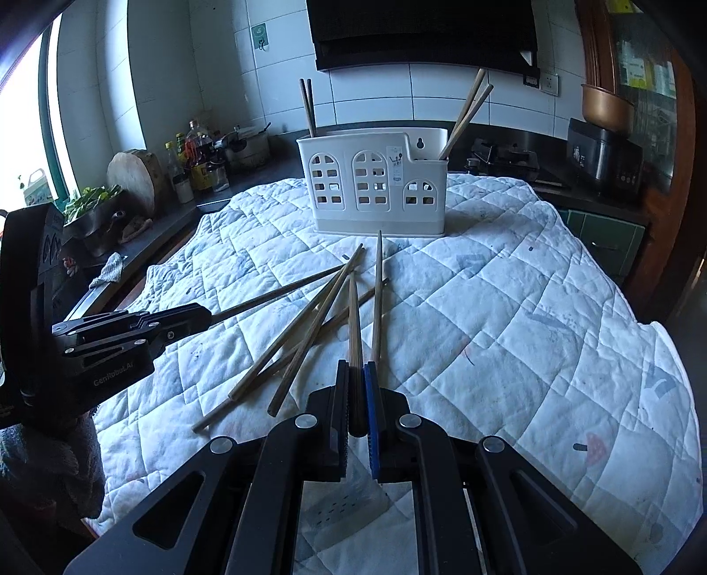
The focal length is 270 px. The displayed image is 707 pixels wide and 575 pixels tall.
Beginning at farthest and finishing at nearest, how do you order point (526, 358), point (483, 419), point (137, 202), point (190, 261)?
point (137, 202), point (190, 261), point (526, 358), point (483, 419)

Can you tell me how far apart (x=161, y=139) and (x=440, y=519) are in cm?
128.6

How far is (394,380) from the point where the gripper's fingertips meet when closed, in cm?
8.2

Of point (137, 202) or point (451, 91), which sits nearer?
point (137, 202)

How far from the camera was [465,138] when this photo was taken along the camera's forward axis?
2.993 feet

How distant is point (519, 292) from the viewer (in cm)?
25.4

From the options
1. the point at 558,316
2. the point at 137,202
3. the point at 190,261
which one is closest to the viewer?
the point at 558,316

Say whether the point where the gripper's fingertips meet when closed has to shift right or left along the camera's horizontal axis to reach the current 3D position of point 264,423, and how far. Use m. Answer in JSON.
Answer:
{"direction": "left", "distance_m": 0.066}

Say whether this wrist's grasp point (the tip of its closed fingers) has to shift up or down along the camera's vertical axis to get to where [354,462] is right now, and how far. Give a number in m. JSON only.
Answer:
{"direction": "down", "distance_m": 0.067}

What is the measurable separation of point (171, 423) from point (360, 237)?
32.1 cm

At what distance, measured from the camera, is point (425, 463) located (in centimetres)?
6.0

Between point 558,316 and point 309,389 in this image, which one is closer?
point 309,389

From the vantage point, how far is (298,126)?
1.016 meters

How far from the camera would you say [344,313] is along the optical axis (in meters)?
0.257

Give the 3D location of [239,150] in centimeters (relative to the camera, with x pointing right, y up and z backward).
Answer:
(-43.7, 58.4, -87.0)

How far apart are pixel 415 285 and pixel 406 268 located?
0.032 m

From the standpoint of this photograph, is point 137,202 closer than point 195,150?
Yes

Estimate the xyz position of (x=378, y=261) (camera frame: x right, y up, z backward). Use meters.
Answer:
(0.030, 0.046, -0.308)

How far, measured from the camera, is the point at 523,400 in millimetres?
166

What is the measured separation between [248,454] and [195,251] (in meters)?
0.461

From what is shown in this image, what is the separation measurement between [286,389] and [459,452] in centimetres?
15.0

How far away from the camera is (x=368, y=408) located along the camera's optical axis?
0.090 metres

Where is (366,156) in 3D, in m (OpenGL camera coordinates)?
(0.018, 0.176, -0.298)

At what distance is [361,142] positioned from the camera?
0.288m

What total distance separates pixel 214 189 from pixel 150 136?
410mm

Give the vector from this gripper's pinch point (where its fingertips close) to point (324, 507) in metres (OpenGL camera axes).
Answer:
(-0.018, -0.089, -0.001)

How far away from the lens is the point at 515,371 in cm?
18.6
